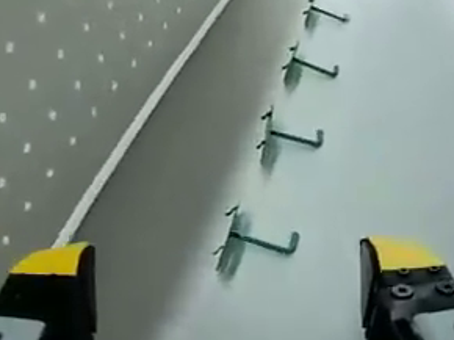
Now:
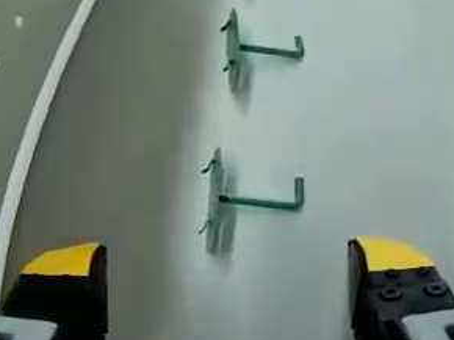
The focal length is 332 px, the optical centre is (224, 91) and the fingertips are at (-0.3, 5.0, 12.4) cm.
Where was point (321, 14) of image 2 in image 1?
[347, 112]
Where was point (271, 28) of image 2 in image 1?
[300, 122]
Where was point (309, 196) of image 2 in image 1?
[301, 247]
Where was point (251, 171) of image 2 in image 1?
[263, 224]
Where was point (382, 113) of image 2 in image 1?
[376, 195]
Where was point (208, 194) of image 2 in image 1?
[227, 229]
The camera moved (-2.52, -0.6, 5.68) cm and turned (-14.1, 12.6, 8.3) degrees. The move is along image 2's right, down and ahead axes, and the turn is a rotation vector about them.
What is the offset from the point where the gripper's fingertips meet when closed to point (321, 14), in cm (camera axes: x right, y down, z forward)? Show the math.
Match in image 1: (347, 112)
Lens distortion: small
Without the rotation = (347, 112) rotated by (14.1, -12.6, -8.3) degrees = (266, 18)
Parallax in x = 266 - 321 = -55 px
Pixels from centre = 266 - 224 = 42 px
Depth = (focal length * move right - pixels from centre * move ahead) / parallax = (332 * (-2.52) - 42 * 5.68) / (-55) = (-836.64 - 238.56) / (-55) = -1075.2 / (-55) = 19.5 cm
Right of the camera: about 6.1 cm
Down from the camera: about -4.7 cm
From the fingertips = (right, down, depth) - fingertips = (6.1, -4.7, 19.5) - (-0.3, 5.0, 12.4) = (6.4, -9.7, 7.1) cm
Between the fingers? no
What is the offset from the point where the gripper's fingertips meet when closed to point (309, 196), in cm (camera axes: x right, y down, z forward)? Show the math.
Match in image 1: (301, 247)
Lens distortion: too large to triangulate
Depth: about 14.0 cm
Right of the camera: about 3.8 cm
Down from the camera: about 4.7 cm
From the fingertips = (right, down, depth) - fingertips = (3.8, 4.7, 14.0) - (-0.3, 5.0, 12.4) = (4.1, -0.3, 1.6) cm
Between the fingers? no
